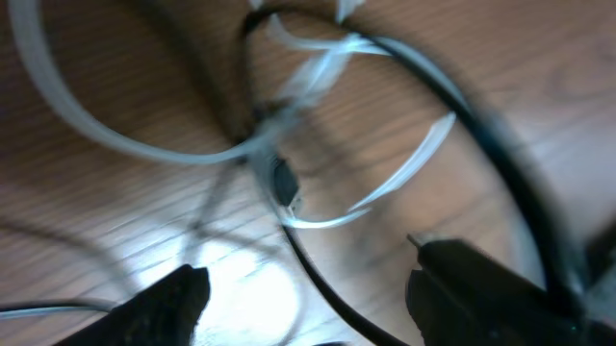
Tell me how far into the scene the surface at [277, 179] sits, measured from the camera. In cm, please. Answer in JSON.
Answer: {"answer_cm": 17.1}
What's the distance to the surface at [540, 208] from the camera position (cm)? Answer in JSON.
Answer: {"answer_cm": 28.1}
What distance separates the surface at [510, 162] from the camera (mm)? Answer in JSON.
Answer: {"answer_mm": 252}
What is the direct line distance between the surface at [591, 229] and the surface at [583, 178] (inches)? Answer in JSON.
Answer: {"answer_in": 2.5}
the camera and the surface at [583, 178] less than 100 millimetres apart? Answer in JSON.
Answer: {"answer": false}
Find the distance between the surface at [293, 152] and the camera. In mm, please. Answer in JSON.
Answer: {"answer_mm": 172}
